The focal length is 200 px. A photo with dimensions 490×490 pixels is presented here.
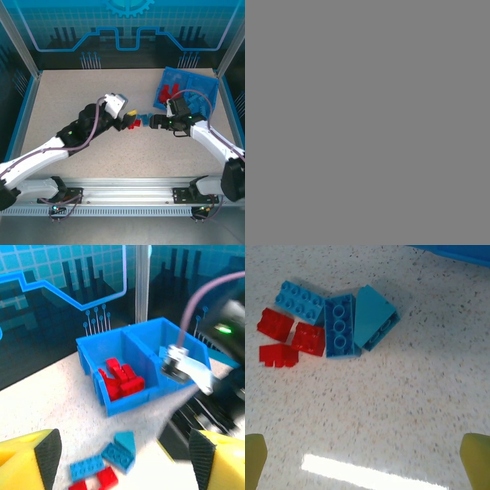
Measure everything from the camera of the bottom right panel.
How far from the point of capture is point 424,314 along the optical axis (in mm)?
202

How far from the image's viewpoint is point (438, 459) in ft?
0.62

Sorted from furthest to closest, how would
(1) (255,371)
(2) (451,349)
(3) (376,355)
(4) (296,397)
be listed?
(1) (255,371) → (4) (296,397) → (3) (376,355) → (2) (451,349)

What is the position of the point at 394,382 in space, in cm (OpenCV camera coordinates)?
(2.8, 1.6, 20.6)

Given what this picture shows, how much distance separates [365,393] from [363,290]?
0.10m

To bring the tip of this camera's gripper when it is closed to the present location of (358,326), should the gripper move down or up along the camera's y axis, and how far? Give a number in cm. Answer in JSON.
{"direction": "up", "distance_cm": 7.3}

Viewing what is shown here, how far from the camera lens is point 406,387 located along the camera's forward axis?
7.98 inches

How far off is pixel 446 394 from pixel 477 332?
64 millimetres

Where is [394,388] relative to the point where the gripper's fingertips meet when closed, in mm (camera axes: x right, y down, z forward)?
(30, -14, 113)

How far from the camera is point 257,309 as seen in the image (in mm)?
266

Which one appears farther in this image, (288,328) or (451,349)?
(288,328)

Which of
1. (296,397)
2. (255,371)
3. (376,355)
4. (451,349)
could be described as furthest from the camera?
(255,371)

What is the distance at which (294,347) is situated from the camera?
0.22 meters

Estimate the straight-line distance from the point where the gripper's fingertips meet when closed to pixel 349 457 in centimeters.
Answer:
13.8

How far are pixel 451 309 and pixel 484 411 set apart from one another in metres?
0.10

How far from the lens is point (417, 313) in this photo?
0.670ft

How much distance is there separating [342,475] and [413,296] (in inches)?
8.09

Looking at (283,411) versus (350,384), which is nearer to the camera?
(350,384)

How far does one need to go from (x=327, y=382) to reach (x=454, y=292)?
0.16m

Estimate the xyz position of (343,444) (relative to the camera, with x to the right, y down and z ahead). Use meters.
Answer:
(-0.026, 0.084, 0.218)

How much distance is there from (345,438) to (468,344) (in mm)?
157

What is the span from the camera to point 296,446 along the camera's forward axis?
234 mm

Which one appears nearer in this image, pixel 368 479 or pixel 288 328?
pixel 368 479

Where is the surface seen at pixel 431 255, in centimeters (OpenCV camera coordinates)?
(6.5, -11.3, 20.4)

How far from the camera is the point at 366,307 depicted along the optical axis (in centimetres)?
18.7

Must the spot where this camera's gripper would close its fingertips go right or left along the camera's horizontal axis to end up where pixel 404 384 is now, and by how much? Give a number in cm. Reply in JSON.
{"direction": "right", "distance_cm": 4.0}

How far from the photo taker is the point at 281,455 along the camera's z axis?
0.24 metres
